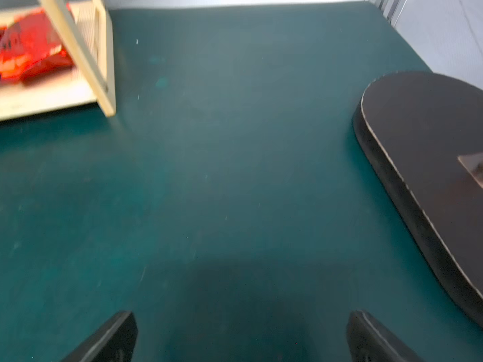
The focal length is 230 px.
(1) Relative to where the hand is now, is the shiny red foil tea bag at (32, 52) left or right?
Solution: Confirmed: left.
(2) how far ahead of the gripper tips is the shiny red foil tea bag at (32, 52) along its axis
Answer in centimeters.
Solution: It's 18.0 centimetres.
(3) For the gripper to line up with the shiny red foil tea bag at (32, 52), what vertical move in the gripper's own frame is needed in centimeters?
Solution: Offset is 10.7 centimetres up.
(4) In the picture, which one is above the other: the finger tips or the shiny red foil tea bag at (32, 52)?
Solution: The shiny red foil tea bag at (32, 52) appears above the finger tips in the picture.
